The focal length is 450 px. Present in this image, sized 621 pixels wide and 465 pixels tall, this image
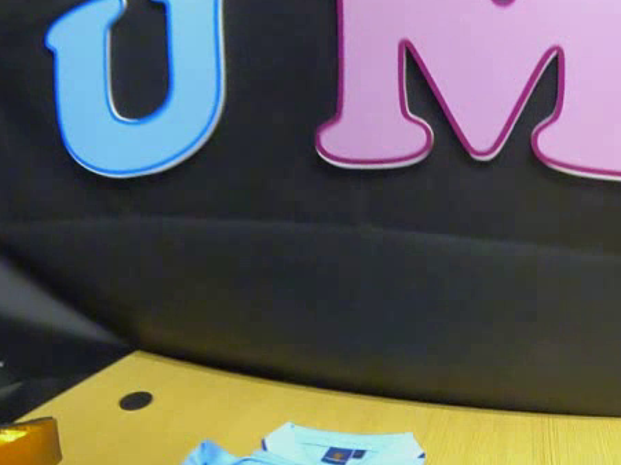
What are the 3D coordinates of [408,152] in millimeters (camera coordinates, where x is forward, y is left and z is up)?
(385, -85, 84)

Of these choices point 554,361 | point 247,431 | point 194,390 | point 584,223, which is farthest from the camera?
point 194,390

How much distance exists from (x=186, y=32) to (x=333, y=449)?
0.544 meters

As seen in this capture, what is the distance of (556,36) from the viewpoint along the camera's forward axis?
30.2 centimetres

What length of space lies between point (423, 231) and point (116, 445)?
452 mm

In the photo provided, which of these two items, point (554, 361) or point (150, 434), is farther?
point (150, 434)

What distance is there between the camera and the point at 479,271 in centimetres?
39.8

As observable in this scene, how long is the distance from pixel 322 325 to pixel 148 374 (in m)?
0.327

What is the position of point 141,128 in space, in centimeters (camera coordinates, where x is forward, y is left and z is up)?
(49.3, 20.8, 14.6)

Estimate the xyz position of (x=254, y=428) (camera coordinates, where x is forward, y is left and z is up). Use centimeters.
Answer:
(46.9, 7.6, -25.5)

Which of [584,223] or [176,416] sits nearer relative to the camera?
[584,223]

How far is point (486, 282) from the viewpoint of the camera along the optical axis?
1.304 feet

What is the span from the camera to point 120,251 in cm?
58.4

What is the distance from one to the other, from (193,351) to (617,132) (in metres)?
0.614

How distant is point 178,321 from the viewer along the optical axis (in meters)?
0.601

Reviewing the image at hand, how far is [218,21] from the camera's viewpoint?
0.421 meters

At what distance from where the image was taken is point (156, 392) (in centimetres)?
56.9

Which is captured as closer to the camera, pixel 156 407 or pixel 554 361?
pixel 554 361

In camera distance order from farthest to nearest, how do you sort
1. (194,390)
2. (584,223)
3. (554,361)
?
(194,390), (554,361), (584,223)

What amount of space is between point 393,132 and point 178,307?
0.392 meters

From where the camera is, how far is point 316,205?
1.458ft

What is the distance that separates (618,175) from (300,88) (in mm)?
306

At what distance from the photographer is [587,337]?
0.367 m
